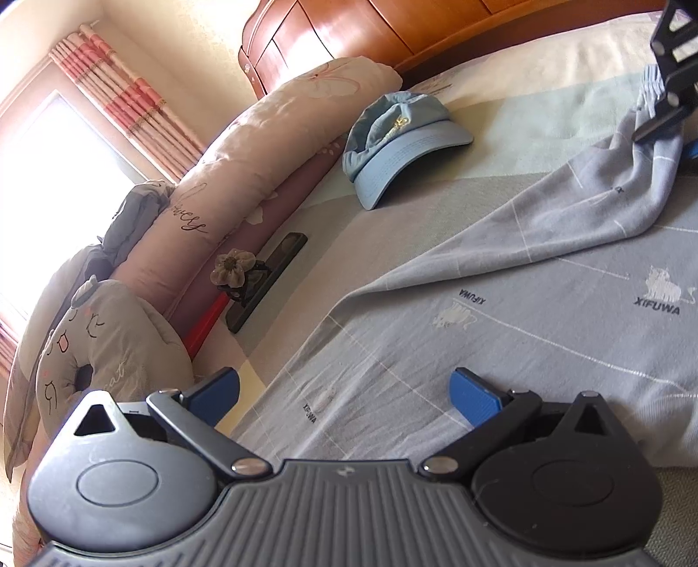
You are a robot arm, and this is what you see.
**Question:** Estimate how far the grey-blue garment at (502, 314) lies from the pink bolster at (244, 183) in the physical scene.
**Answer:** about 19in

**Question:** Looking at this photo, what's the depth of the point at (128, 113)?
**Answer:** about 61in

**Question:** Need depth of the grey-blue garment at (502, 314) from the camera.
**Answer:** about 6in

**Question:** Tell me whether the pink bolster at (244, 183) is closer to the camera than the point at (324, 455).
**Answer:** no

